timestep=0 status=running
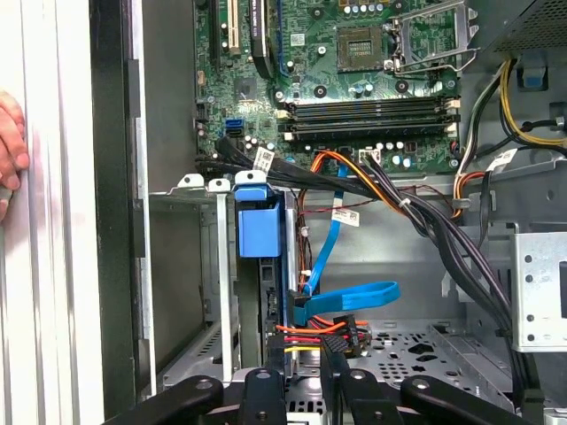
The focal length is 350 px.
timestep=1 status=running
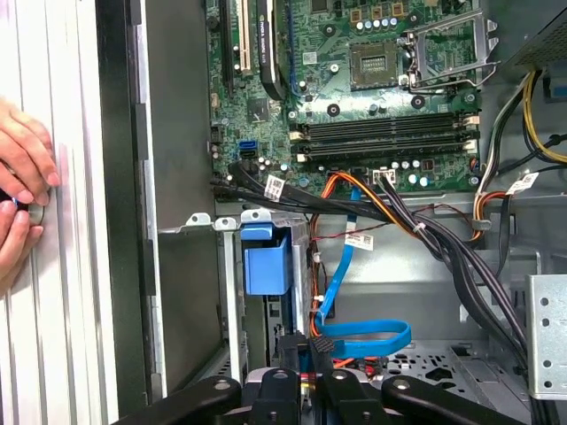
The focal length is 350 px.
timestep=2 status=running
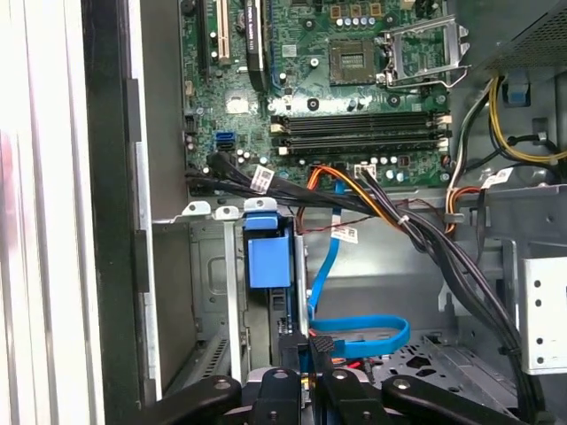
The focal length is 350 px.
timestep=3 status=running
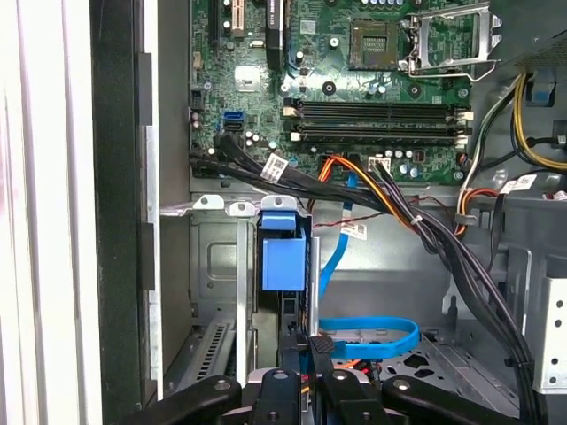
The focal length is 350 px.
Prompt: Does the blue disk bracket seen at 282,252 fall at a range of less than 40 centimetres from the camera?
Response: yep

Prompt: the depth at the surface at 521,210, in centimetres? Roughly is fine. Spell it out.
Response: twenty-four centimetres

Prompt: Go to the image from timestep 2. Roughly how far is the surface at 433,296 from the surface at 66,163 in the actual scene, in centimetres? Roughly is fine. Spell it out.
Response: thirty-nine centimetres

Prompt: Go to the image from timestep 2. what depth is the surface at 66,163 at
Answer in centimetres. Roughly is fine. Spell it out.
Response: thirty-five centimetres

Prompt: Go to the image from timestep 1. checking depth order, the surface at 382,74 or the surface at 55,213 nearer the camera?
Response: the surface at 382,74

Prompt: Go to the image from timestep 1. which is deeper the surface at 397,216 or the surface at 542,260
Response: the surface at 397,216

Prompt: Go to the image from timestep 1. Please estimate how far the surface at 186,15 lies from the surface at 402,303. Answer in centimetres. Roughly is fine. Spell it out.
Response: thirty-three centimetres

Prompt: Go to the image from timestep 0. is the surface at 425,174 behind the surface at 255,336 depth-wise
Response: yep

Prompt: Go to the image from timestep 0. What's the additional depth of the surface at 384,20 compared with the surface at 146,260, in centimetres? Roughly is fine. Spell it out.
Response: thirteen centimetres

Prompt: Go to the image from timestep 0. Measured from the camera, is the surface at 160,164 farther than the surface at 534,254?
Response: yep

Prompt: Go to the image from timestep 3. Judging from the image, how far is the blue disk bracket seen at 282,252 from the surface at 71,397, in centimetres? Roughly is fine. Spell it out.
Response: twelve centimetres

